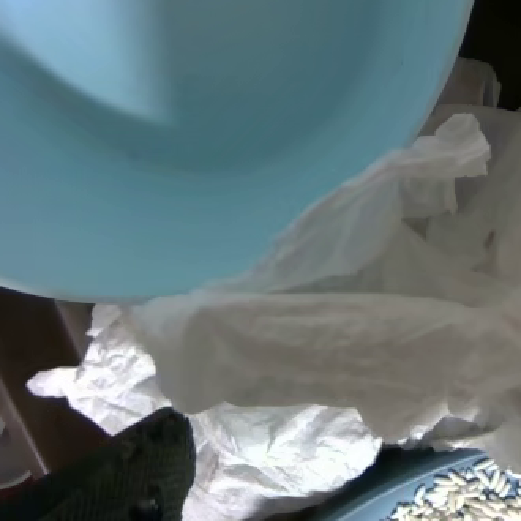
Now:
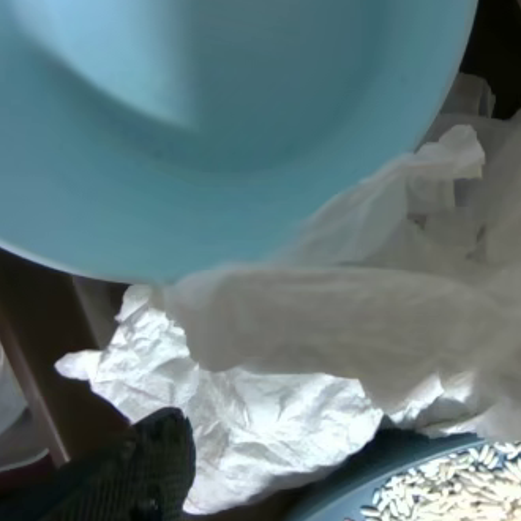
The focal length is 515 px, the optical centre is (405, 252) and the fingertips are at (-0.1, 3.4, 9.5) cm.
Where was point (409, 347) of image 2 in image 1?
[411, 382]
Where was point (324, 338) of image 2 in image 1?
[315, 374]
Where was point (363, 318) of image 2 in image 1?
[360, 351]
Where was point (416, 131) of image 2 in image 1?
[411, 124]
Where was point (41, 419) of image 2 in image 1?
[21, 439]
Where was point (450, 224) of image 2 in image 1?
[454, 230]
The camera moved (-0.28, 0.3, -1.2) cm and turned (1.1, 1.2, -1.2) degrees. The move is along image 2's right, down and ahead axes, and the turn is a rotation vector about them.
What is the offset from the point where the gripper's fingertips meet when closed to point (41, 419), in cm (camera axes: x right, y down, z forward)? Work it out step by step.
In image 1: (21, 439)
Lens distortion: small
Without the rotation = (21, 439) rotated by (-1.1, -1.2, 1.2) degrees = (-3, 445)
Disparity in x = -3 - 41 = -44 px
Pixels from centre = -3 - 405 = -408 px
Depth = (focal length * move right - pixels from centre * move ahead) / disparity = (515 * (-0.28) - (-408) * (-1.2)) / (-44) = (-144.2 - 489.6) / (-44) = -633.8 / (-44) = 14.4 cm
Right of the camera = (x - centre x) * depth / focal length = (41 - 405) * 14.4 / 515 = -10.2 cm
Down from the camera = (y - centre y) * depth / focal length = (419 - 252) * 14.4 / 515 = 4.7 cm
Offset = (right, down, depth) - fingertips = (-10.2, 4.7, 14.4) - (-0.1, 3.4, 9.5) = (-10.1, 1.3, 4.9) cm
Between the fingers? no
